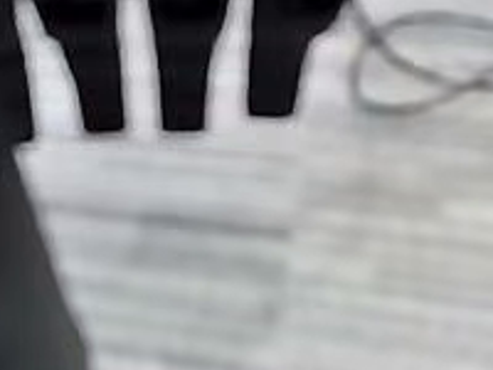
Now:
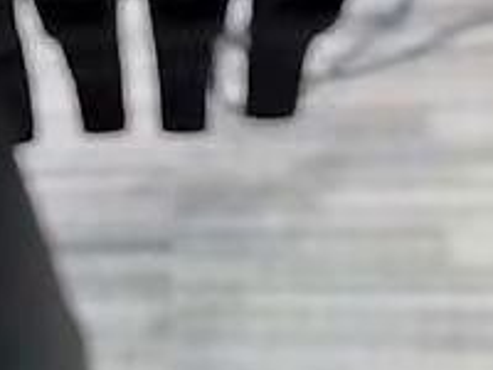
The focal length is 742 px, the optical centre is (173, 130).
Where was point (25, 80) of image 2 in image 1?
on the gripper
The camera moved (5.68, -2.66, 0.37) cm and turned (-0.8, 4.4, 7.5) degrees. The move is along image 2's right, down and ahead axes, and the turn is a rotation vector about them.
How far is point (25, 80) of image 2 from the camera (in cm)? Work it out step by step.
Same point in image 1: it moves with the camera, so can't triangulate
Depth ≈ 8.4 cm
